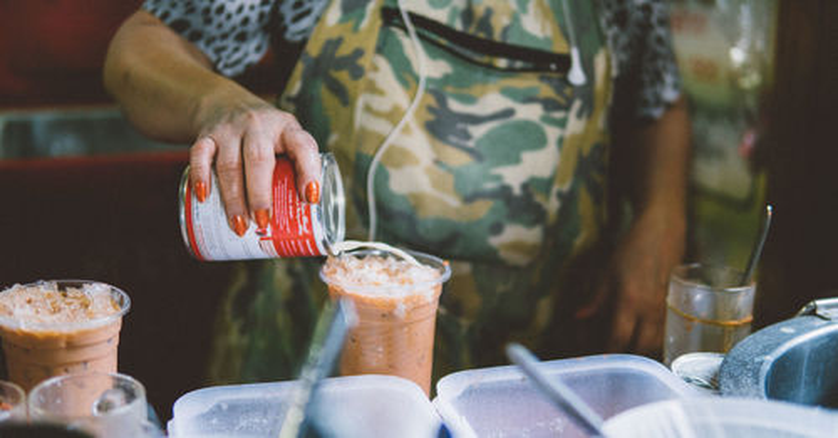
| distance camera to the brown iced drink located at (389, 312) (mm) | 654 |
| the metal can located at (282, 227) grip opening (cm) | 6 |
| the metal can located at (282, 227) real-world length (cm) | 11 |
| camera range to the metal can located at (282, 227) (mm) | 632 |
